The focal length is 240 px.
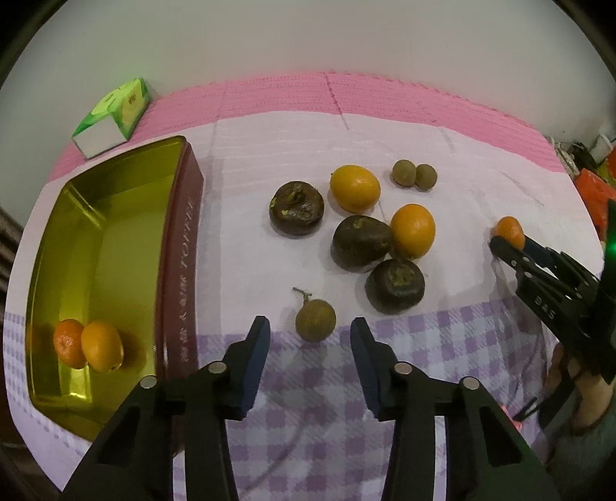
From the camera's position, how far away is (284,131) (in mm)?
231

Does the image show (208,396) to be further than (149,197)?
No

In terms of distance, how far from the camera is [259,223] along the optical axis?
18.2 centimetres

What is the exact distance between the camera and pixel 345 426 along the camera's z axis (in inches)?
4.87

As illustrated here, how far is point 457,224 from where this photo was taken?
191mm

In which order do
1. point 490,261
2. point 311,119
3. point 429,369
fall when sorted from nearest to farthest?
point 429,369 < point 490,261 < point 311,119

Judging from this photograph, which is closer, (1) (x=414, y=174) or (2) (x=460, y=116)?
(1) (x=414, y=174)

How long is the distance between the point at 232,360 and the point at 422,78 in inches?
19.69

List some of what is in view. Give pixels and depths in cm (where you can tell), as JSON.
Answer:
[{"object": "dark fruit", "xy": [395, 285], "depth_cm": 14.2}, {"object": "green tissue pack", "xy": [116, 112]}, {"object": "small stemmed brown fruit", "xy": [316, 320], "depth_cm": 13.4}]

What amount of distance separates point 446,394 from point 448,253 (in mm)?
146

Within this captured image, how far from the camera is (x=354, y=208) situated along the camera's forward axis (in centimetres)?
17.6

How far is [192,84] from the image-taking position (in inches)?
11.25

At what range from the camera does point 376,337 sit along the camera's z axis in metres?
0.148

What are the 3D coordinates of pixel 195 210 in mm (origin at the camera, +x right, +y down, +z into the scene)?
(-93, -41, 175)

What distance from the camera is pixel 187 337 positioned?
13.1cm

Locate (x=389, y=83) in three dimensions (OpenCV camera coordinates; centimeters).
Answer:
(14.0, -30.6, 30.5)

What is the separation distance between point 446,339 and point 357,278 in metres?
0.084

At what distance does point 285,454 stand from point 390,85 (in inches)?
19.10
